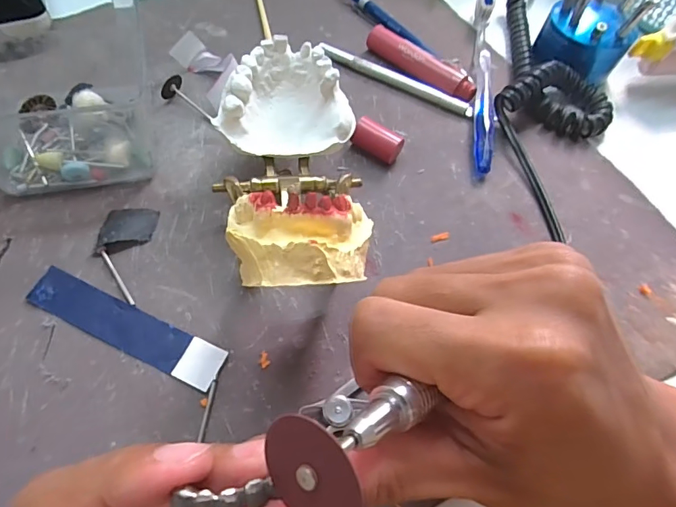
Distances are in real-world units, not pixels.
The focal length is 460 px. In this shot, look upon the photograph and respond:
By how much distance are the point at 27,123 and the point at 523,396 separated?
10.94 inches

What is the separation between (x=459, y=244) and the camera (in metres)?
0.266

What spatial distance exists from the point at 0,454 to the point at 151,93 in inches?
8.67

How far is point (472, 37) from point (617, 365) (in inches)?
12.03

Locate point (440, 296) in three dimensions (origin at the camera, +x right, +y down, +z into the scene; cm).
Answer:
(3.1, 1.3, 14.2)

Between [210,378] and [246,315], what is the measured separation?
0.118 feet

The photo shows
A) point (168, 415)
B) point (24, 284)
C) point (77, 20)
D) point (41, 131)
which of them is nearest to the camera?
point (168, 415)

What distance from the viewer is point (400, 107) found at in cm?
31.9

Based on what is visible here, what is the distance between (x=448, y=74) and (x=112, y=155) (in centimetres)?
22.2

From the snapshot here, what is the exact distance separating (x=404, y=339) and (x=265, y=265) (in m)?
0.063

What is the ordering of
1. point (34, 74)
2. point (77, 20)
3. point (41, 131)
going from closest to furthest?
point (41, 131) < point (34, 74) < point (77, 20)

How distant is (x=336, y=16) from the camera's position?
0.364 meters

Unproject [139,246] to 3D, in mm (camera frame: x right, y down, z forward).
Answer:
(-107, -4, 238)

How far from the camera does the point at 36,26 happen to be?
0.951 feet

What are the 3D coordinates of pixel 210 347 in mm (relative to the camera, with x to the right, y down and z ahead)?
(-61, 45, 213)

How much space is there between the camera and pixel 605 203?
0.971ft

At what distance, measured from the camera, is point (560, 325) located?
12.3cm

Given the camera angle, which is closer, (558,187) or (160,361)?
(160,361)

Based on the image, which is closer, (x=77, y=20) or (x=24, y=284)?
(x=24, y=284)

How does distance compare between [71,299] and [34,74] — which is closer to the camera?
[71,299]

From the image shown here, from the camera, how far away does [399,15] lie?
0.382m

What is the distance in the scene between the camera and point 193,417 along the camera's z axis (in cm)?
19.8

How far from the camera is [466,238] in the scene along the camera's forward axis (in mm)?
269
